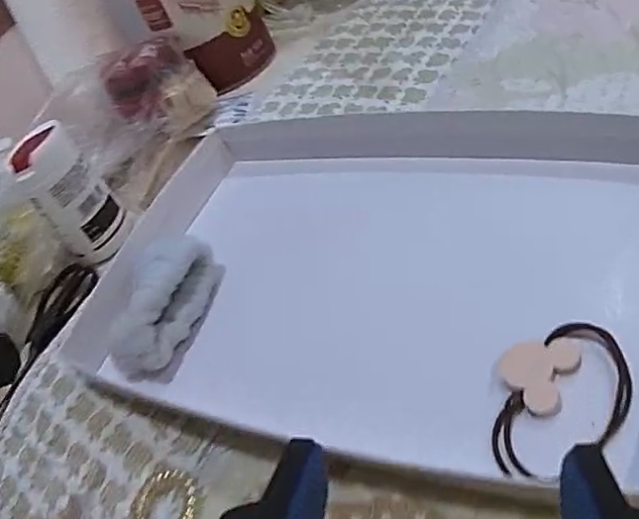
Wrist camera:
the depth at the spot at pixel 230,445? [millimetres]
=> about 290 mm
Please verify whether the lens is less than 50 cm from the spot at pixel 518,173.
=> yep
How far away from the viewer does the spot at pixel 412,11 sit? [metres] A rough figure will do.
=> about 0.55 m
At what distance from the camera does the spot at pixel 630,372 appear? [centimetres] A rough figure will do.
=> about 23 cm
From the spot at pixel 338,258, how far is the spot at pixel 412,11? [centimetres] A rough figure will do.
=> about 32 cm
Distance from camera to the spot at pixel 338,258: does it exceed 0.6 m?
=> nope
